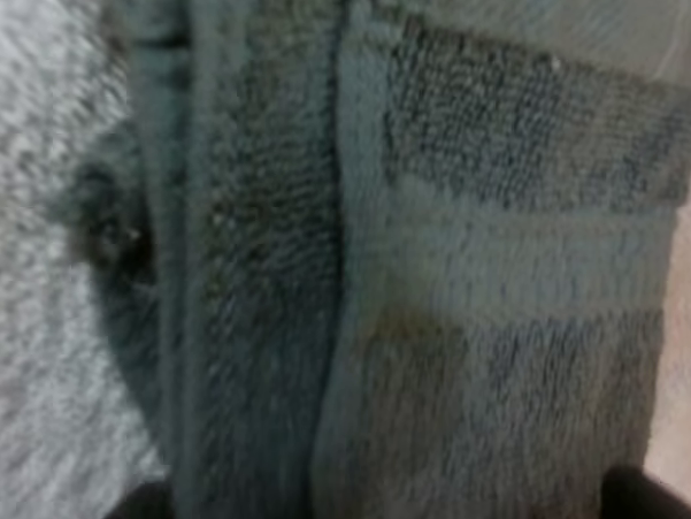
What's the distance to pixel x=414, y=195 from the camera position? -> around 0.107 m
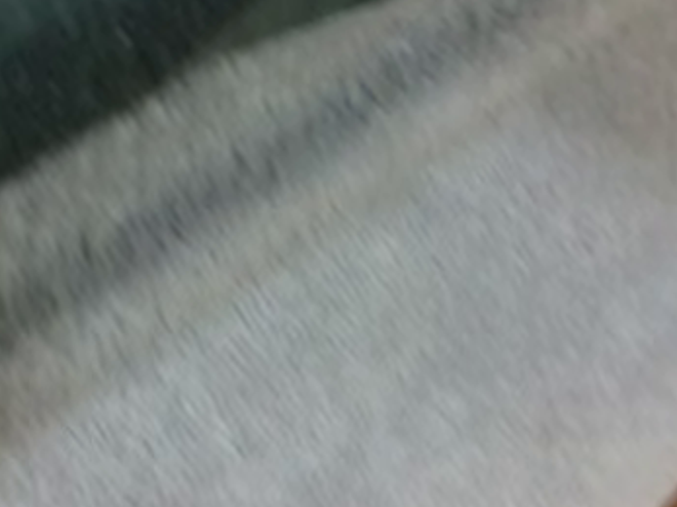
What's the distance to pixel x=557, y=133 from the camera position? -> around 0.306 m
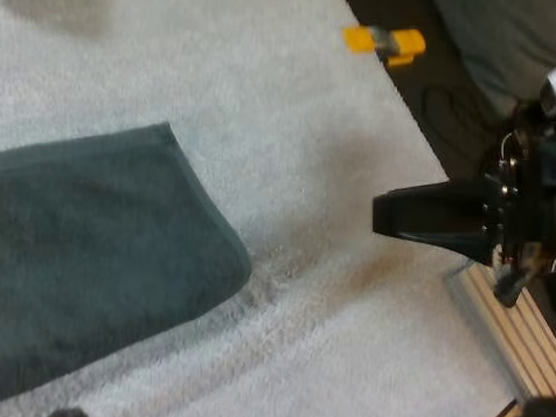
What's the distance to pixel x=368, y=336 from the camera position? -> around 0.570 m
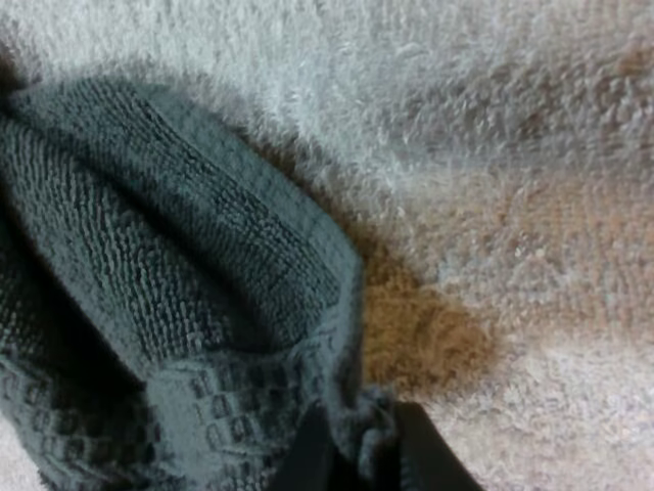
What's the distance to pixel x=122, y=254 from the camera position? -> around 0.135 m
